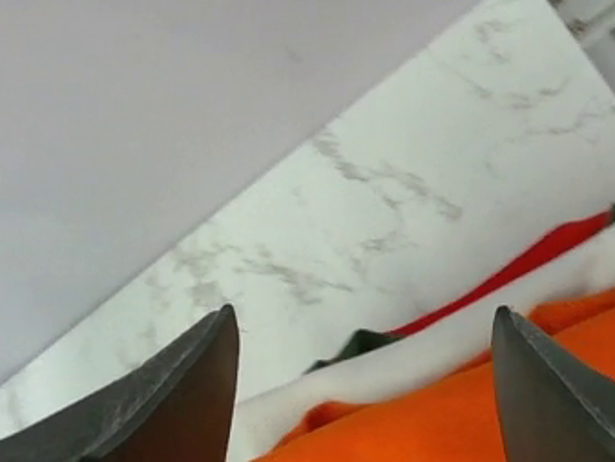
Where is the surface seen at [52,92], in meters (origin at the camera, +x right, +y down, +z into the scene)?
(-0.154, -0.084, 0.447)

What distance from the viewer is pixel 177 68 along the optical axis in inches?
18.24

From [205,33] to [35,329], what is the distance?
1.219ft

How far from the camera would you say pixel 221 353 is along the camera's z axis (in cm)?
13.2

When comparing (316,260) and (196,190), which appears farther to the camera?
(196,190)

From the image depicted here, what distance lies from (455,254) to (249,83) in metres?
0.183

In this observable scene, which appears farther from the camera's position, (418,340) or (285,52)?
(285,52)

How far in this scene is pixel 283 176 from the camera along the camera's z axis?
1.904 ft

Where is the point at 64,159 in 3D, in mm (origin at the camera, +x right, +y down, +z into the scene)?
(-164, -49, 502)

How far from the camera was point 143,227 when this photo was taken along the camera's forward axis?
600 mm

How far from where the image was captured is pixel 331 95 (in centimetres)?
53.6

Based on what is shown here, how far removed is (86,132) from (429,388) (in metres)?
0.307

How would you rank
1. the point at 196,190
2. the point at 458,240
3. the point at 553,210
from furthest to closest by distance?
the point at 196,190
the point at 458,240
the point at 553,210

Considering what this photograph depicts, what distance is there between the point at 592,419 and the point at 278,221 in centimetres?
49.2

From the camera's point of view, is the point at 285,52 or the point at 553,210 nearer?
the point at 553,210

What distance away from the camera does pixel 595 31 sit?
0.459 m

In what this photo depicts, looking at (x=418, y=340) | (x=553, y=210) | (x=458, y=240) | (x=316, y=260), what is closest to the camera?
(x=418, y=340)

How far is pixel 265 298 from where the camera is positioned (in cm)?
56.5

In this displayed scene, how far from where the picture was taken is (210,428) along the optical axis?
12.4 cm

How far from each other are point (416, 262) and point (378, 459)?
21.9cm

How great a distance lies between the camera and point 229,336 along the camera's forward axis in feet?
0.455

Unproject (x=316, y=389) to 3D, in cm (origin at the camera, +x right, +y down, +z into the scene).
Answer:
(0.5, 7.9, 35.6)

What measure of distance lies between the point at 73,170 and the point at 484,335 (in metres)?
0.332
